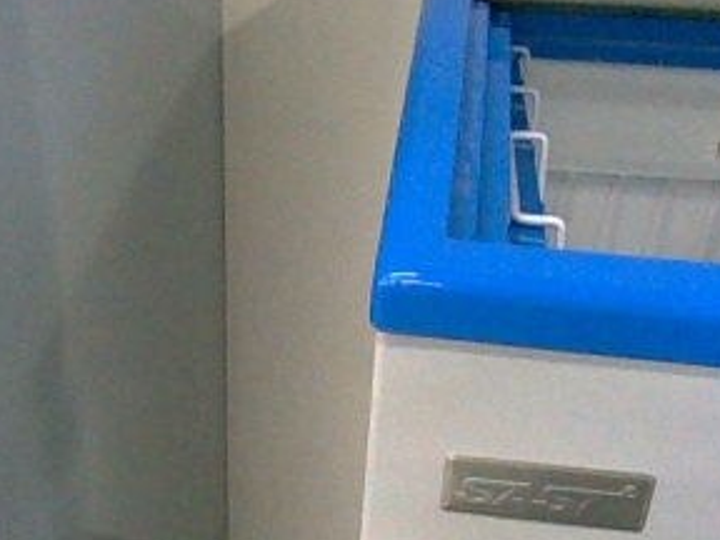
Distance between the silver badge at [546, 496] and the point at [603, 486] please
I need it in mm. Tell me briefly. Roughly 19mm.
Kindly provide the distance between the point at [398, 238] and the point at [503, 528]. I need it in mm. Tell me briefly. About 107mm, straight-line.
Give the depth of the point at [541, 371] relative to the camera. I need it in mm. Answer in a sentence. It's roughly 315mm from the lens.
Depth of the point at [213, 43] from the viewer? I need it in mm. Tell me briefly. Estimated at 804mm.
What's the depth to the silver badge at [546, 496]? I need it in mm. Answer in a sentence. It's roughly 334mm from the lens.
